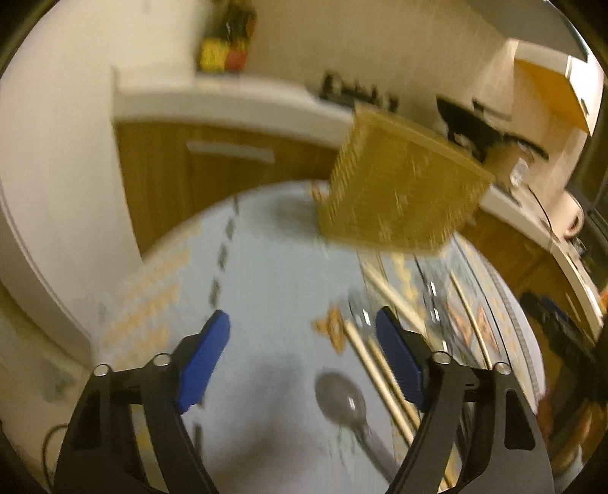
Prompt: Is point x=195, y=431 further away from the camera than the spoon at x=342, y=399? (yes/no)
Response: no

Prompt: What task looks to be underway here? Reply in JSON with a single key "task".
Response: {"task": "picking up or sorting utensils on the table, possibly into the basket"}

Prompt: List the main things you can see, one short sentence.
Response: A table with a yellow basket, a dark spoon, chopsticks and other utensils, with a kitchen counter, stove and pan behind and black gripper fingers in front.

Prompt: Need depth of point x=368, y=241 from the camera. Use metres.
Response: 0.266

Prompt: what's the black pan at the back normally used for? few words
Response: Cooking or frying food

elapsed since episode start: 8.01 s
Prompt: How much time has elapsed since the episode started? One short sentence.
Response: 8.01 s have elapsed since the episode started.

